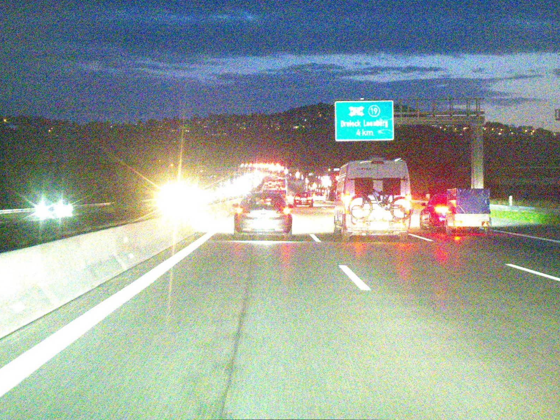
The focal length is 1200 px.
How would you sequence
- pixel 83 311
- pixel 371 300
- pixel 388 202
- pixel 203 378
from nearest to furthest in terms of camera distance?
pixel 203 378, pixel 83 311, pixel 371 300, pixel 388 202

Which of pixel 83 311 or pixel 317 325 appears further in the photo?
pixel 83 311

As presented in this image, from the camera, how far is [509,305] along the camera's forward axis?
16.5m

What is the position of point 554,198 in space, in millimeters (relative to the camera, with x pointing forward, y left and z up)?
(66849, -15335, 647)

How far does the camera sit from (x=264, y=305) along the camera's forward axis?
16239 mm

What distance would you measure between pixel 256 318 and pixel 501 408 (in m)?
6.25

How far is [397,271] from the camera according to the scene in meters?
23.6

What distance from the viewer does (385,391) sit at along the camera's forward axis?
924cm

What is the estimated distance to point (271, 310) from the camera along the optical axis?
1545 cm

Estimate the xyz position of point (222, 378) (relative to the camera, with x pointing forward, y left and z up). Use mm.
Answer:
(9855, 474, -1374)

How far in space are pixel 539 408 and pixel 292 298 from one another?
29.4 ft

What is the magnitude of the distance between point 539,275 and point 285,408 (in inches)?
570

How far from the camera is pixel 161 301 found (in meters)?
16.6

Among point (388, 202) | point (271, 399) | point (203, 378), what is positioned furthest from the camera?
point (388, 202)

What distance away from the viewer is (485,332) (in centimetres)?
1322

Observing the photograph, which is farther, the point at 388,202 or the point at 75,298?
the point at 388,202

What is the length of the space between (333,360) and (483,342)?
2.16 metres

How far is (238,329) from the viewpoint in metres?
13.4

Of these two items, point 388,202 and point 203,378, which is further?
point 388,202

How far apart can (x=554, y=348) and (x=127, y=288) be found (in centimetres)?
842

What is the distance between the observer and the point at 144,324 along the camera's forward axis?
13720mm

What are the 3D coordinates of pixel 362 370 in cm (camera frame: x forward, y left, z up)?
(1039, -72, -138)

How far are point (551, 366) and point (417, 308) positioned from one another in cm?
527
